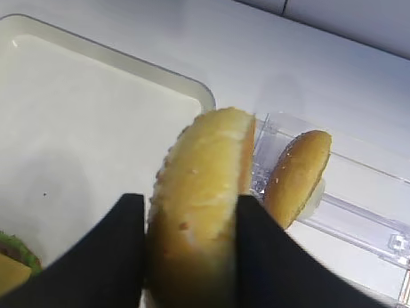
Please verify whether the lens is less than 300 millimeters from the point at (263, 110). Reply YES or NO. NO
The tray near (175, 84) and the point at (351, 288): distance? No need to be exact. It's about 390 millimeters.
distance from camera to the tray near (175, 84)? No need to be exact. Approximately 451 millimeters.
